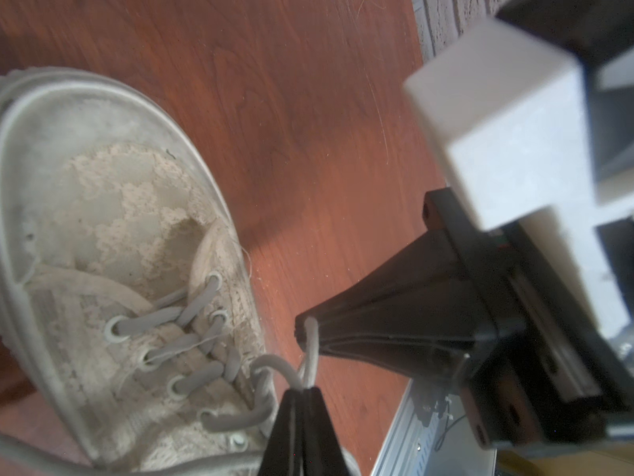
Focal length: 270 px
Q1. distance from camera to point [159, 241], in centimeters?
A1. Approx. 11.1 cm.

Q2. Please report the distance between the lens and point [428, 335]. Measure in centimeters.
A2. Approx. 10.2 cm.

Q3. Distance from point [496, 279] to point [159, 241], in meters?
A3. Approx. 0.134 m.

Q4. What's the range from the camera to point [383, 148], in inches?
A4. Approx. 14.5 in.

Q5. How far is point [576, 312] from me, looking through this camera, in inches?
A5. Approx. 3.4 in.

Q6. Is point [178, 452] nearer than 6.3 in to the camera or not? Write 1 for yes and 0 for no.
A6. 1

